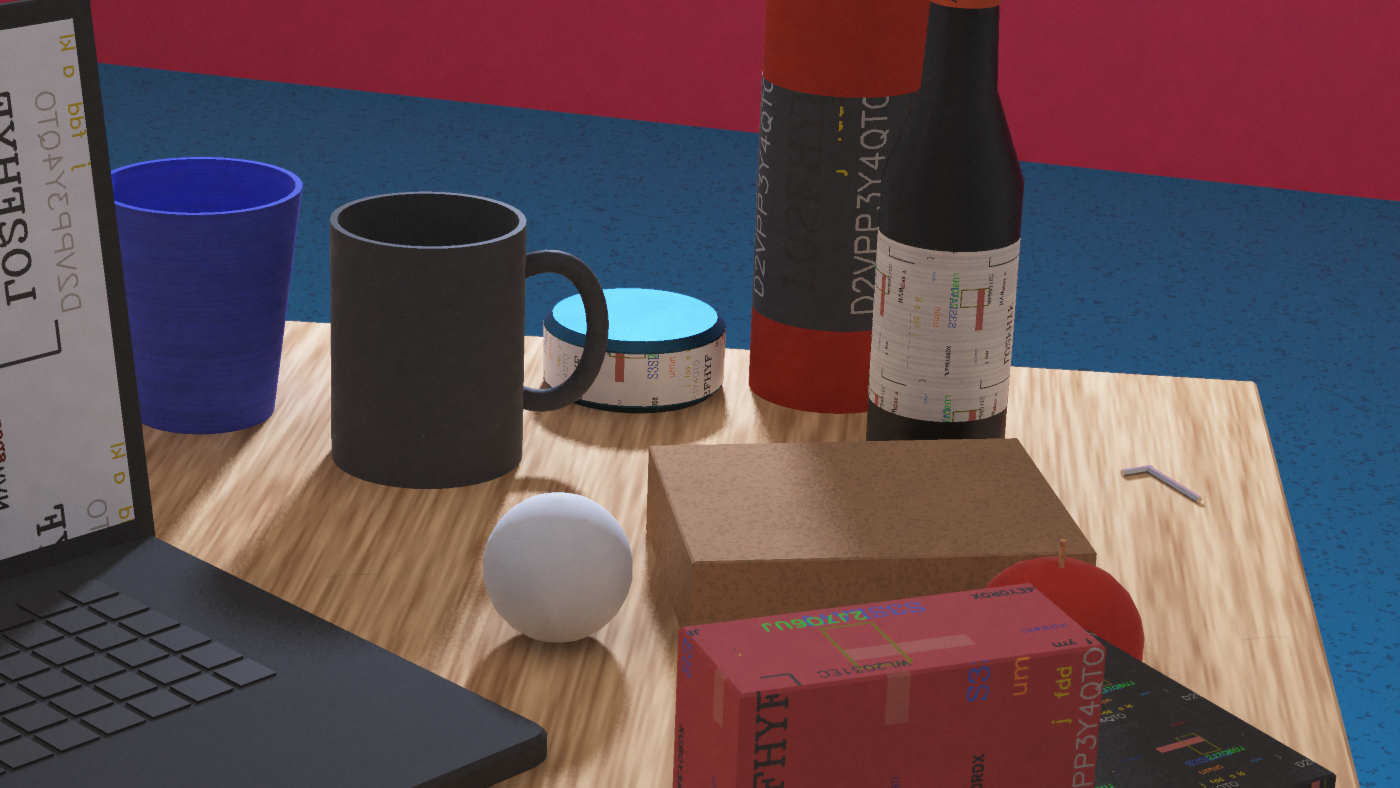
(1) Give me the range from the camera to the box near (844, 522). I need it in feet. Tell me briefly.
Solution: Looking through the camera, the box near (844, 522) is about 3.8 feet away.
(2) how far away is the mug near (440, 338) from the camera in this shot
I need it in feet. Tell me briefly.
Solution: Seen from the camera, the mug near (440, 338) lies at a depth of 4.1 feet.
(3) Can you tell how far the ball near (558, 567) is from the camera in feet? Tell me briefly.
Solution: From the viewpoint of this photo, the ball near (558, 567) is 3.6 feet away.
